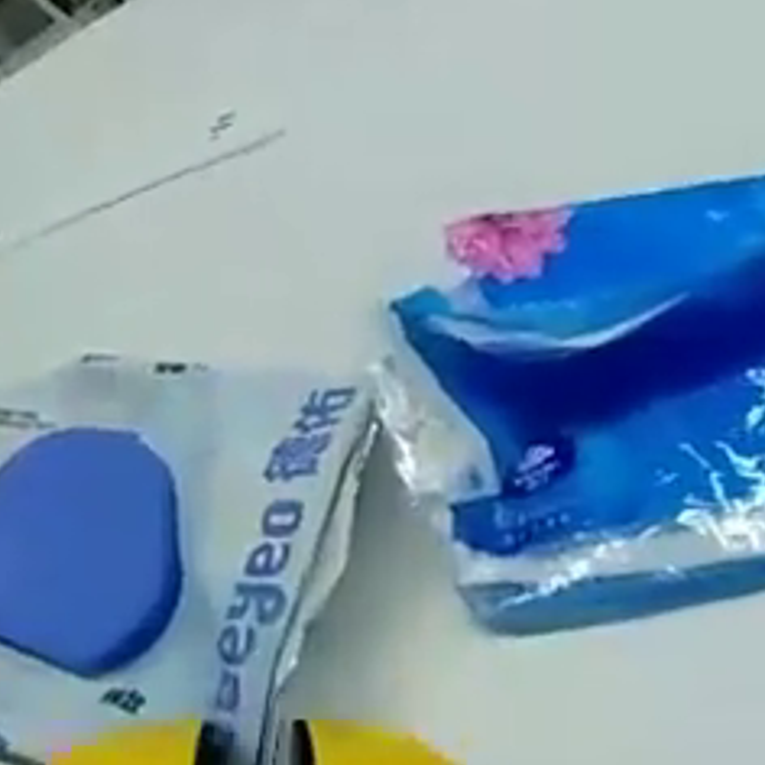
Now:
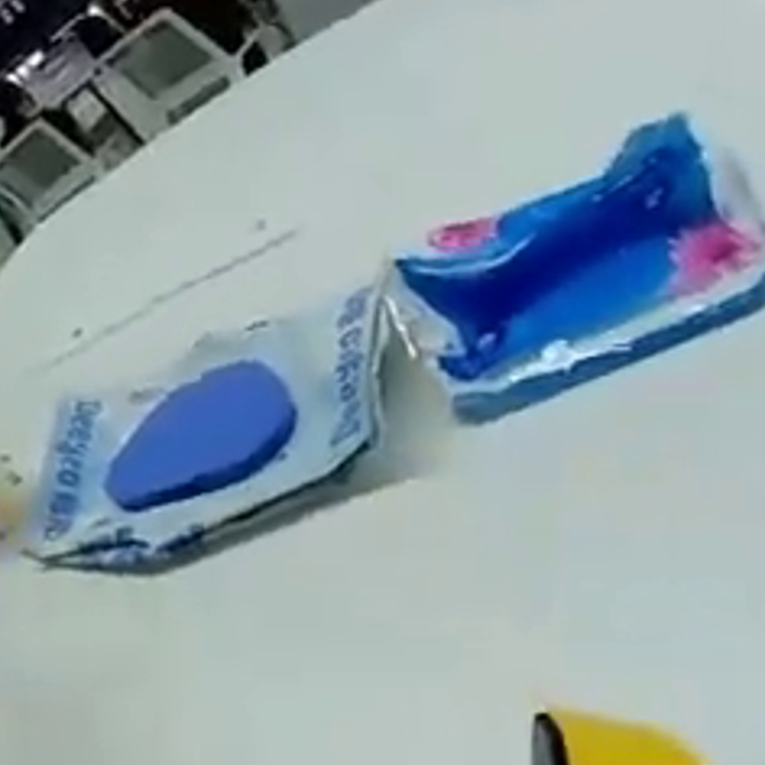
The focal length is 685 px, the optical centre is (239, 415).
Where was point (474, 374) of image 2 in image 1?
[511, 545]
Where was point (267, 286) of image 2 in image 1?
[205, 235]
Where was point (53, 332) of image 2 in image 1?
out of view
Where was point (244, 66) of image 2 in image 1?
out of view
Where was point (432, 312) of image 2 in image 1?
[451, 406]
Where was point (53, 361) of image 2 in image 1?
out of view
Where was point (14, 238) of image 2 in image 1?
out of view
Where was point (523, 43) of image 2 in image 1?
out of view
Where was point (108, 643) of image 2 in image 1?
out of view
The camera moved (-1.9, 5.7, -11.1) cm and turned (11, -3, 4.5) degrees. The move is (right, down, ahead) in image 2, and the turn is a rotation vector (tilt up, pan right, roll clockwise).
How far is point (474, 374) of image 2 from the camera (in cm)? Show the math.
Same point in image 1: (511, 545)
Lens distortion: too large to triangulate
Depth by eye ~ 22.8 cm
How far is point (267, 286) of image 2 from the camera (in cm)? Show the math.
Same point in image 1: (205, 235)
Lens distortion: small
With the camera's turn undone = (205, 235) rotated by (-11, 3, -4.5) degrees = (233, 372)
Shift in y = 372 - 286 = 86 px
Pixels from centre = 372 - 415 = -43 px
Depth = (focal length * move down - pixels from centre * move ahead) / shift = (685 * 5.7 - (-43) * (-11.1)) / 86 = (3904.5 - 477.3) / 86 = 3427.2 / 86 = 39.9 cm
